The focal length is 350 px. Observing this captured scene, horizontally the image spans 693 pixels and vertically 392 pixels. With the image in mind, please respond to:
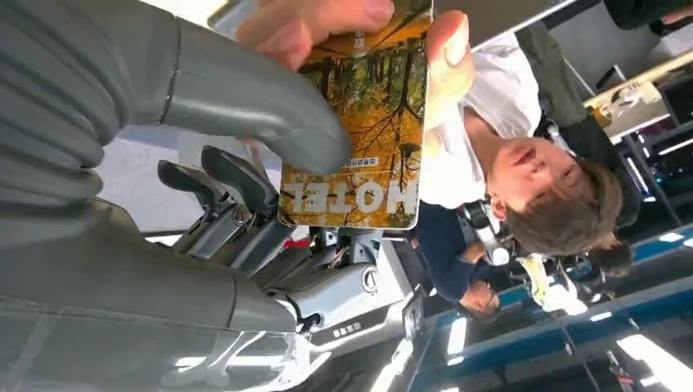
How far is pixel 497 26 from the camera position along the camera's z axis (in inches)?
9.45

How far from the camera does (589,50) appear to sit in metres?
2.19

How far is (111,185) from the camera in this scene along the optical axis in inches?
90.09

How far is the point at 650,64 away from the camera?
81.53 inches
